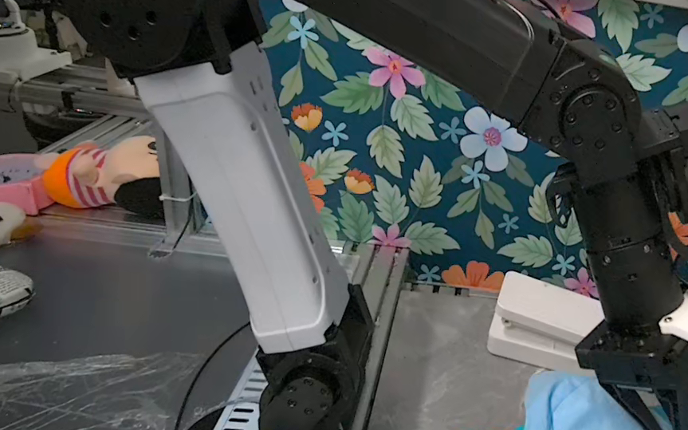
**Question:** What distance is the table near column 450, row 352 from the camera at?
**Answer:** around 24.7 in

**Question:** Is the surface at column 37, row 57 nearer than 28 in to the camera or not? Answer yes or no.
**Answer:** no

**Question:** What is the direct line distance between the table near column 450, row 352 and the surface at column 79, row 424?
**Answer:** around 13.8 in

